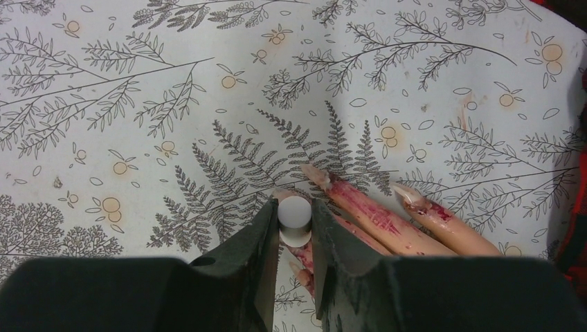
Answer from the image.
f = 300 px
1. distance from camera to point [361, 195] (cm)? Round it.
around 17 centimetres
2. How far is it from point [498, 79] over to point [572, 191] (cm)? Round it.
around 8 centimetres
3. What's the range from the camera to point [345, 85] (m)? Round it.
around 0.19 metres
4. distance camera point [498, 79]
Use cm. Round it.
around 19 centimetres
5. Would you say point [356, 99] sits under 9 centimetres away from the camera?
no
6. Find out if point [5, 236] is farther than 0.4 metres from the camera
no
